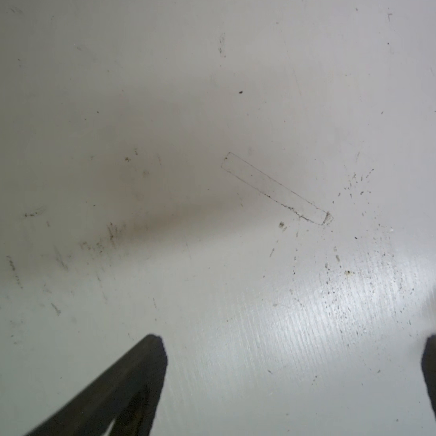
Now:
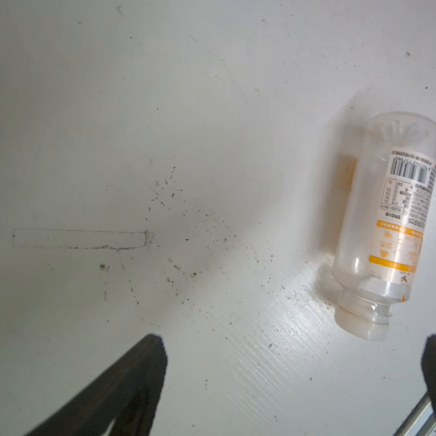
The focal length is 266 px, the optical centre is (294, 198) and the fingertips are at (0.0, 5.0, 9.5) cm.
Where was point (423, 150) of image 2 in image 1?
out of view
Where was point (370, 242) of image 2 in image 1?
out of view
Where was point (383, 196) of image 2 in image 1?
out of view
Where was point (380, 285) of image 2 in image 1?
out of view
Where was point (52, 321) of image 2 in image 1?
[221, 252]
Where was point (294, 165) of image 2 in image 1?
out of view
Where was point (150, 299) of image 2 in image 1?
[305, 275]
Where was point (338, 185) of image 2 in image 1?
out of view
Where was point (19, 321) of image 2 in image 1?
[195, 236]
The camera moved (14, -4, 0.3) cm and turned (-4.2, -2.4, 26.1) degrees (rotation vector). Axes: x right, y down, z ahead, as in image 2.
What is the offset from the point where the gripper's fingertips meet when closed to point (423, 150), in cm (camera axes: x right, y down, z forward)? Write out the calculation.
In image 1: out of view, so can't triangulate
Depth by eye ≈ 17.6 cm
Right of the camera ≈ 8.5 cm
Down from the camera ≈ -3.0 cm
From the fingertips = (right, down, depth) − fingertips = (8.5, -3.0, 17.6) − (0.0, 5.0, 9.5) = (8.5, -8.0, 8.1) cm
If I closed now, would that point be between the fingertips? no
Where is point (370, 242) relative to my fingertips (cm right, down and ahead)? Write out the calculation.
In image 1: out of view, so can't triangulate
Depth by eye ≈ 17.4 cm
Right of the camera ≈ 4.9 cm
Down from the camera ≈ 2.6 cm
From the fingertips = (right, down, depth) − fingertips = (4.9, 2.6, 17.4) − (0.0, 5.0, 9.5) = (4.9, -2.4, 7.9) cm
If I closed now, would that point be between the fingertips? no
